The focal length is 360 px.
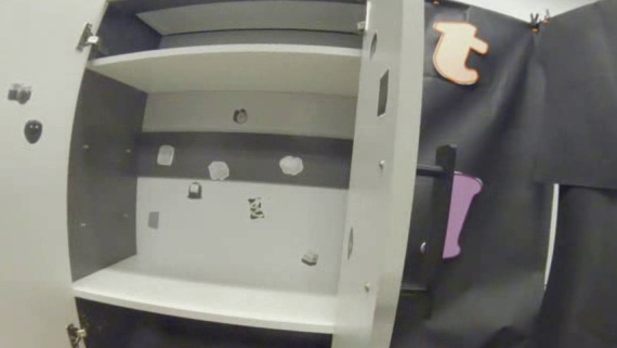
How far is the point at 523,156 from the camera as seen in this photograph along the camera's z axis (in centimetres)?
93.8

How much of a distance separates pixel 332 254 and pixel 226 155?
34.2 cm

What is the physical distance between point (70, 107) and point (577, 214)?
116.2 cm

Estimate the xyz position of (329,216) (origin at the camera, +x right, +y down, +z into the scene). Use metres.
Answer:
(0.046, 0.103, 0.744)

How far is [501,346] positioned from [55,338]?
1.24m

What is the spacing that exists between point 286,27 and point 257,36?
0.231 feet

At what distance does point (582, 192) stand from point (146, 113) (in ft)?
3.69

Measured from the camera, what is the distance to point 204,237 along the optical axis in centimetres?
75.4

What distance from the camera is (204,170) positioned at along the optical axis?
2.493 feet

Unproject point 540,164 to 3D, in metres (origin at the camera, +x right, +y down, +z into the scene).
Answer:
(0.702, -0.073, 0.896)

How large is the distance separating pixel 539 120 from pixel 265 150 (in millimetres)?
846

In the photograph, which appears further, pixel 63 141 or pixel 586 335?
pixel 586 335

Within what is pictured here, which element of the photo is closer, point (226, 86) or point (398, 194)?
point (398, 194)

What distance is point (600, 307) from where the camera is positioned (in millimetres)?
561

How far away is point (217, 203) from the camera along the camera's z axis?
0.76 metres

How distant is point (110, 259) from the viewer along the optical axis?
0.62m

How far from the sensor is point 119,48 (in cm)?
57.9

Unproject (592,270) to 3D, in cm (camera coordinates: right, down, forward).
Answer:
(71.8, 22.7, 62.5)

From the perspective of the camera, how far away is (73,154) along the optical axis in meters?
0.49

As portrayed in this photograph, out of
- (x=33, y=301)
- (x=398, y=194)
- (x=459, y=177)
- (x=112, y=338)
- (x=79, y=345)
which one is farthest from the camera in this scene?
(x=459, y=177)

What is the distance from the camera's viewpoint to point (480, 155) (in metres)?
0.96

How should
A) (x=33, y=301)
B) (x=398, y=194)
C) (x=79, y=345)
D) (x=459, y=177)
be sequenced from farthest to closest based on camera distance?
(x=459, y=177), (x=79, y=345), (x=33, y=301), (x=398, y=194)

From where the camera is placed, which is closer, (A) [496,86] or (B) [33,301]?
(B) [33,301]
